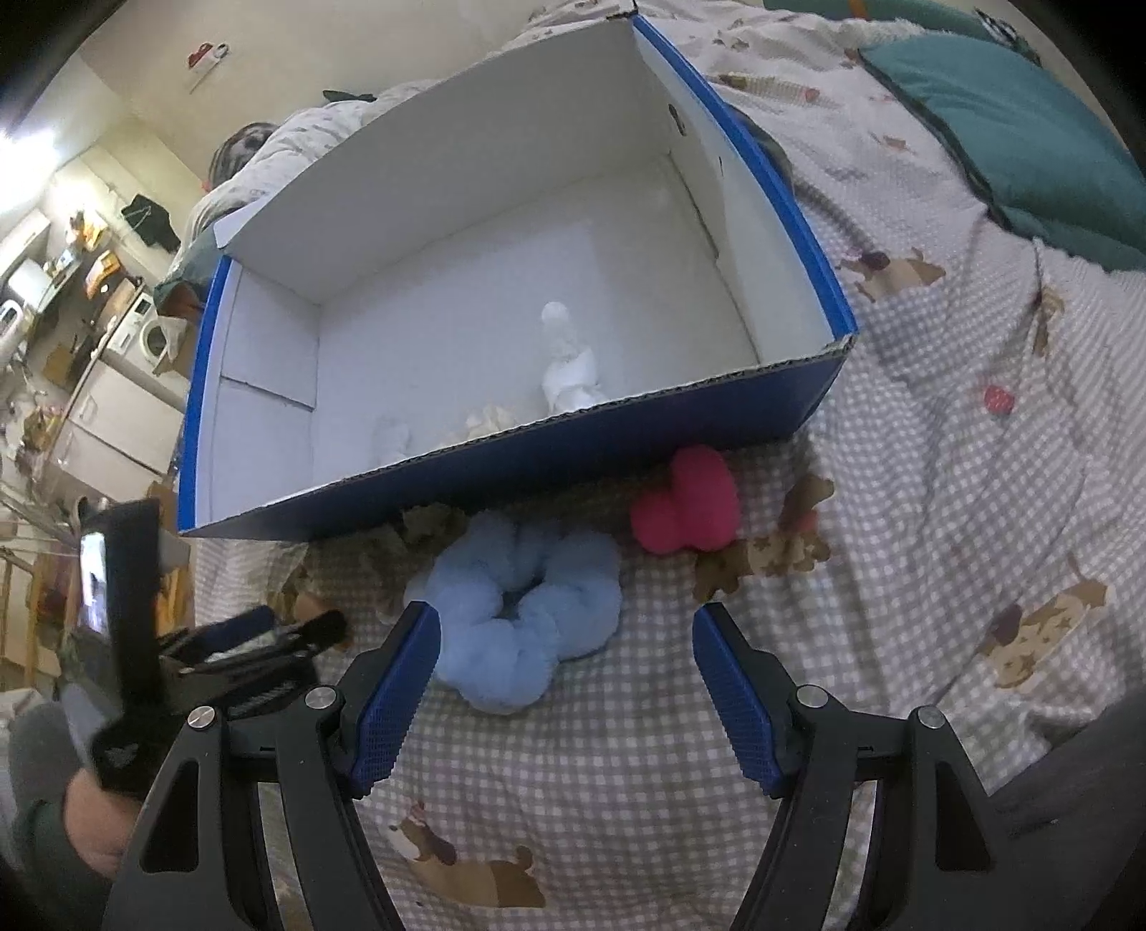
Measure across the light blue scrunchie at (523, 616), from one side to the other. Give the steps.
True size ~ 7.2 cm
Opposite edges: (454, 541), (573, 659)
Apparent size = sqrt((573 - 454)**2 + (659 - 541)**2) = 168 px
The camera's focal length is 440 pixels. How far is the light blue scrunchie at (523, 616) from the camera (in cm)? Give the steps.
Depth = focal length * true size / apparent size = 440 * 7.2 / 168 = 18.9 cm
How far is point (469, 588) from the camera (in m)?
0.179
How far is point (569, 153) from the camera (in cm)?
23.2
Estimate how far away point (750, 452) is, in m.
0.198
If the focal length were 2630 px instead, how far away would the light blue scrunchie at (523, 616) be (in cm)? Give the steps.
Depth = focal length * true size / apparent size = 2630 * 7.2 / 168 = 112.7 cm
